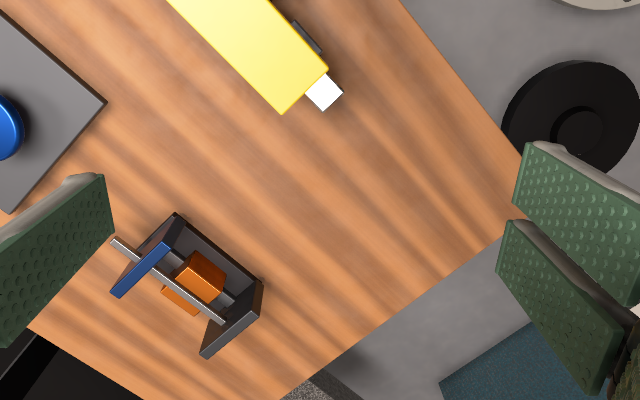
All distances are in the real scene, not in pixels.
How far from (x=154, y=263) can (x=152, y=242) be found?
41mm

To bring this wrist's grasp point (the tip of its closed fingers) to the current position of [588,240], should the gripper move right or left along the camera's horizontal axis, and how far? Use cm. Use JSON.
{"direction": "right", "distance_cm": 8.5}

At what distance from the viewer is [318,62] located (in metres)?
0.329

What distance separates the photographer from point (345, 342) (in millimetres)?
582

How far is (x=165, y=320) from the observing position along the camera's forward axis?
556 mm

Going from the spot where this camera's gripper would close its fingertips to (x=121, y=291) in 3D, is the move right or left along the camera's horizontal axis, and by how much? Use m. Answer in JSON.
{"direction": "left", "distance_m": 0.207}

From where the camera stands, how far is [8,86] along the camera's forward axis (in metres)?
0.419

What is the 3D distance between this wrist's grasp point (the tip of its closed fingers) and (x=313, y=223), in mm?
331

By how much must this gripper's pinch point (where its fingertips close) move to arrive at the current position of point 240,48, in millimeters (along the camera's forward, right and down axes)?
(148, -57, -118)

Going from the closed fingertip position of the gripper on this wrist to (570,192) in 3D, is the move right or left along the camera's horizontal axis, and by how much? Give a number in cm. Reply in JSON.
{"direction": "right", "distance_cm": 8.5}

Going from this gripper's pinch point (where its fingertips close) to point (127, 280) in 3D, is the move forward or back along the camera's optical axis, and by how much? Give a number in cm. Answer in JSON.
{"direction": "forward", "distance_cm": 26.9}

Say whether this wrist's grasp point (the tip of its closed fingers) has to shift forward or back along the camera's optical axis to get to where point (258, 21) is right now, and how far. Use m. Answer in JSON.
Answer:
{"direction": "forward", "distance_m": 0.140}

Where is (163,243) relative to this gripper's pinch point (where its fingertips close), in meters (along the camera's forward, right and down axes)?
(0.252, -0.154, 0.041)

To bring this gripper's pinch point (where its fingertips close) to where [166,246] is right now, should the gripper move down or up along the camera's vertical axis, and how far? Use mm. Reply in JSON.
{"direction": "down", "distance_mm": 44}

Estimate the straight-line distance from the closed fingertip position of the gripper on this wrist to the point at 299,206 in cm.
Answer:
32.1

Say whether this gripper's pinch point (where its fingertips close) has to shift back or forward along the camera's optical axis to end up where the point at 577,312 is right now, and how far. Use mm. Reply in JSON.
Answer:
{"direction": "back", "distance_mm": 42}

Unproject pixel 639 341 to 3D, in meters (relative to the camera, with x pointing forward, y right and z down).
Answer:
(0.116, 0.087, 0.039)

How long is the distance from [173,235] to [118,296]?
0.089 m

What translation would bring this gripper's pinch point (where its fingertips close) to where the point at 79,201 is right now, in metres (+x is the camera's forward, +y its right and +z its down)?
(-0.024, -0.082, -0.002)

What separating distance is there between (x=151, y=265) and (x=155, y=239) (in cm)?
4.1
